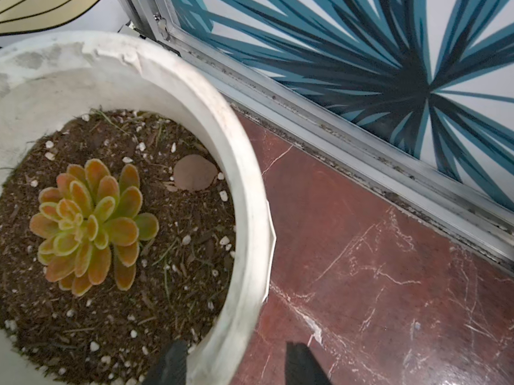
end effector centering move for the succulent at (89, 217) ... 2.7 in left, 0.5 in up
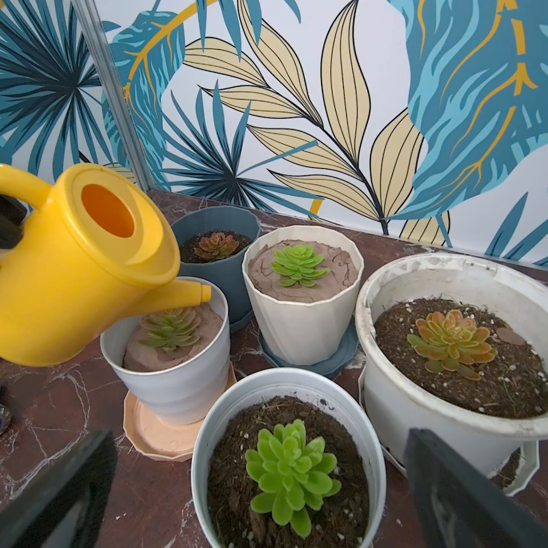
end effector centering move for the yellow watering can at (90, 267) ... 4.0 in left, 0.3 in up
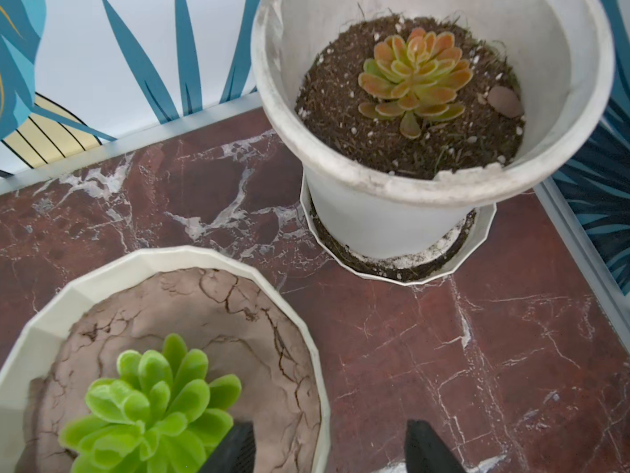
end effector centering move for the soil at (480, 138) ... 3.4 in right, 2.8 in up
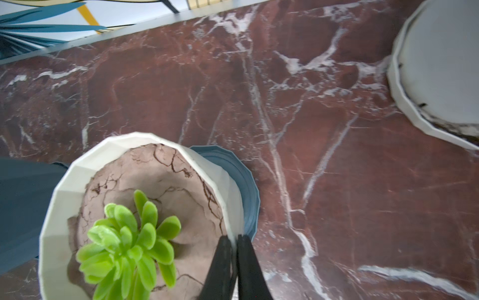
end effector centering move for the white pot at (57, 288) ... 4.7 in left, 1.6 in down
